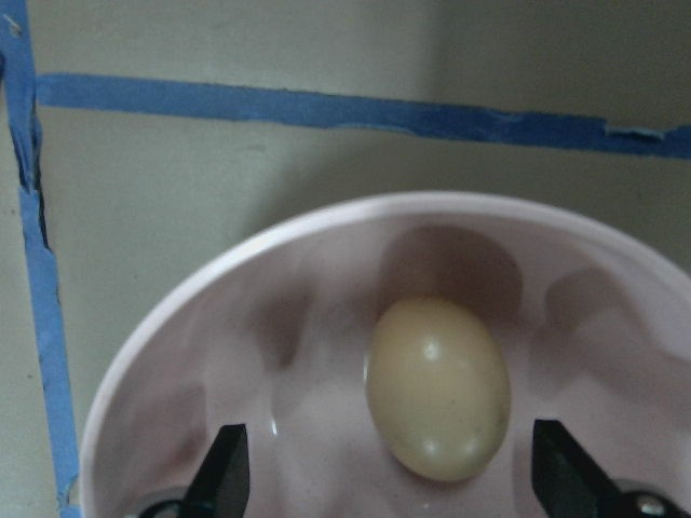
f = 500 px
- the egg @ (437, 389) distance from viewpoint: 5.5 inches
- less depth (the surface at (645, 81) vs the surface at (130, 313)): the surface at (645, 81)
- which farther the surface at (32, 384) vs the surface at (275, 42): the surface at (32, 384)
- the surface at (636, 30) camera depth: 5.6 inches
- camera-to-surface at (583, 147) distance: 6.0 inches
